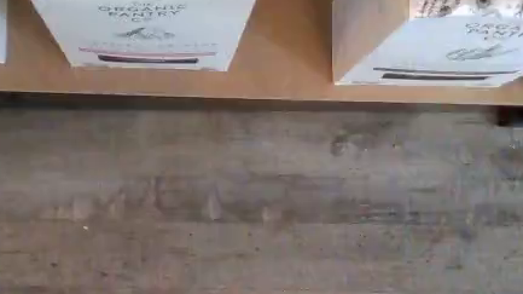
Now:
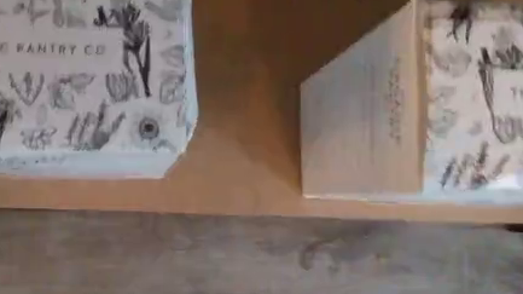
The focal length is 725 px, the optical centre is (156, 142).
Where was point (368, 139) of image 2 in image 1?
[377, 7]
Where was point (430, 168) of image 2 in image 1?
[414, 3]
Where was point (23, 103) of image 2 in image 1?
out of view
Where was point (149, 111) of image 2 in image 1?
out of view
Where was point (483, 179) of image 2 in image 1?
[448, 8]
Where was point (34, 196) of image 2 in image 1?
[131, 85]
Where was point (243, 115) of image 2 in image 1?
[287, 25]
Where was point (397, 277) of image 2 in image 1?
[408, 161]
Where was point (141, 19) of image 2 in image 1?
out of view
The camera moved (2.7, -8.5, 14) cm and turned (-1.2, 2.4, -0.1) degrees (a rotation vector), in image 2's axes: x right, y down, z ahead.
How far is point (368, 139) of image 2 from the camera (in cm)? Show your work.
In image 1: (377, 7)
Lens distortion: small
Corrected for the turn = (377, 7) rotated by (1.2, -2.4, 0.1) degrees = (345, -7)
Shift in y = -7 - 139 = -146 px
Pixels from centre = -7 - 142 = -149 px
Depth = (focal length * move down - pixels from centre * move ahead) / shift = (725 * (-8.5) - (-149) * 14) / (-146) = (-6162.5 - (-2086)) / (-146) = -4076.5 / (-146) = 27.9 cm
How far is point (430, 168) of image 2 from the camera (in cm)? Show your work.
In image 1: (414, 3)
Lens distortion: small
Corrected for the turn = (414, 3) rotated by (1.2, -2.4, 0.1) degrees = (382, -10)
Shift in y = -10 - 168 = -178 px
Pixels from centre = -10 - 142 = -152 px
Depth = (focal length * move down - pixels from centre * move ahead) / shift = (725 * (-8.5) - (-152) * 14) / (-178) = (-6162.5 - (-2128)) / (-178) = -4034.5 / (-178) = 22.7 cm
